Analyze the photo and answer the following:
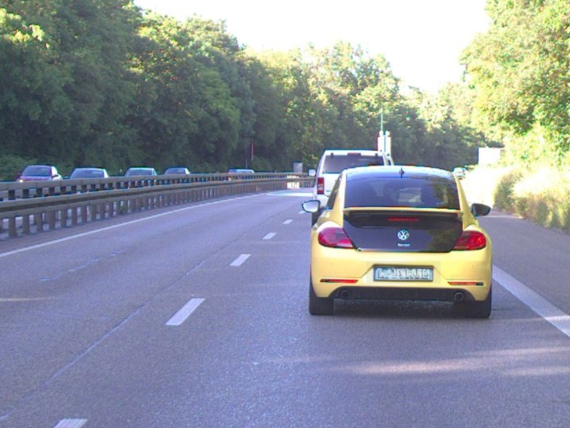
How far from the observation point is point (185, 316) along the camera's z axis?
2225 cm

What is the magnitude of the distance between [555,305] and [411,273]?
3928 mm

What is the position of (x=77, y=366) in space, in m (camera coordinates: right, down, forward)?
(-1.48, 1.09, 17.15)

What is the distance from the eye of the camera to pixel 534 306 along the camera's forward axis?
970 inches

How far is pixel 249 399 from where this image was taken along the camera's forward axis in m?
15.1

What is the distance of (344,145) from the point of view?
2018 inches

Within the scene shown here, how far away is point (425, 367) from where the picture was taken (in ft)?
57.1

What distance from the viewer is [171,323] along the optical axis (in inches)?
840

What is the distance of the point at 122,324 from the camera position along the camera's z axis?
21.1m

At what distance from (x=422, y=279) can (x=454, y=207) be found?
738 mm

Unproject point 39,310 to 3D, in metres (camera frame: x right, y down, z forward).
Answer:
(-2.32, 0.90, 22.64)

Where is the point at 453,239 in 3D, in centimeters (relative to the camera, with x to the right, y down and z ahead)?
(153, 23, 2164)

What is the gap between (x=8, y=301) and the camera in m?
23.5

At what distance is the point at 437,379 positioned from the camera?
54.2ft
